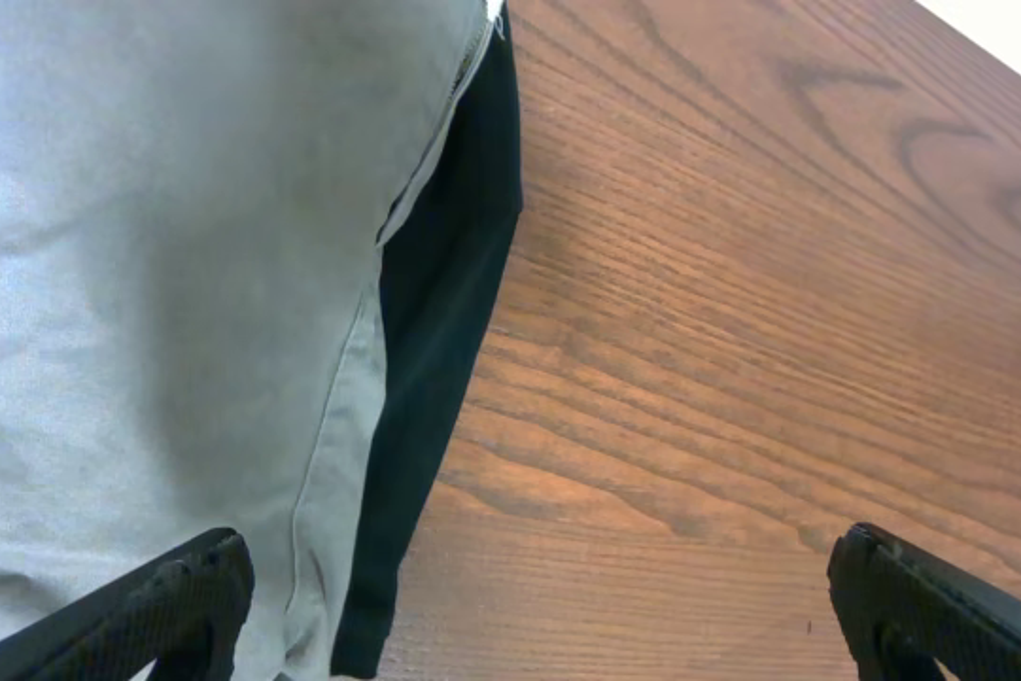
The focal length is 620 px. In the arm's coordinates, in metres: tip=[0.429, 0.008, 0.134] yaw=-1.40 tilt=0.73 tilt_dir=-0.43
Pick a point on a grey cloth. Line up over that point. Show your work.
Grey cloth: pixel (188, 144)
Spot straight below the gripper: (371, 481)
Gap right in the image ≈ -0.061 m
Gap up in the image ≈ 0.103 m
Image right, in the arm's axes = (cos(yaw), sin(yaw)) = (cos(-1.40), sin(-1.40)) = (0.170, -0.985)
Image up, in the arm's axes = (-sin(yaw), cos(yaw)) = (0.985, 0.170)
Move = gap right · image right + gap up · image up = -0.061 · (0.170, -0.985) + 0.103 · (0.985, 0.170) = (0.091, 0.078) m
New position = tip + move = (0.429, 0.008) + (0.091, 0.078) = (0.520, 0.086) m
Length of the move = √(0.091² + 0.078²) = 0.120 m
Already lined up (within 0.02 m)? 0.120 ≥ 0.02, so no
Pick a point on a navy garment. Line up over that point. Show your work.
Navy garment: pixel (449, 248)
Spot straight below the gripper: (371, 481)
Gap right in the image ≈ 0.025 m
Gap up in the image ≈ 0.084 m
Image right, in the arm's axes = (cos(yaw), sin(yaw)) = (cos(-1.40), sin(-1.40)) = (0.170, -0.985)
Image up, in the arm's axes = (-sin(yaw), cos(yaw)) = (0.985, 0.170)
Move = gap right · image right + gap up · image up = 0.025 · (0.170, -0.985) + 0.084 · (0.985, 0.170) = (0.087, -0.010) m
New position = tip + move = (0.429, 0.008) + (0.087, -0.010) = (0.516, -0.002) m
Length of the move = √(0.087² + (-0.010)²) = 0.088 m
Already lined up (within 0.02 m)? 0.088 ≥ 0.02, so no
